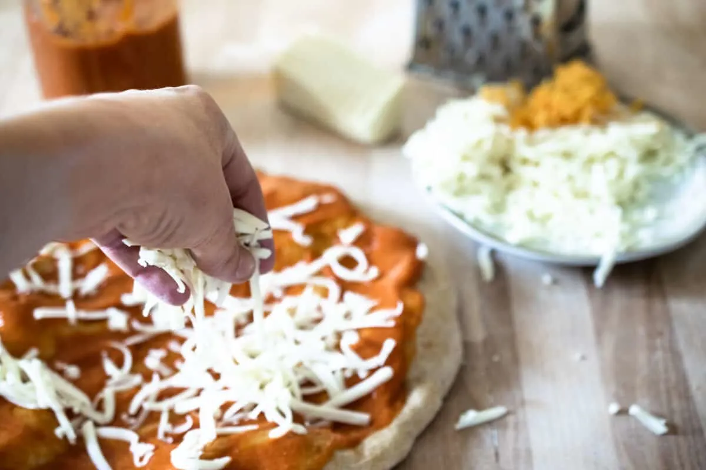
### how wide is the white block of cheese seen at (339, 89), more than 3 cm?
Yes.

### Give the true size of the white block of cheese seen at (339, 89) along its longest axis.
8.5 cm.

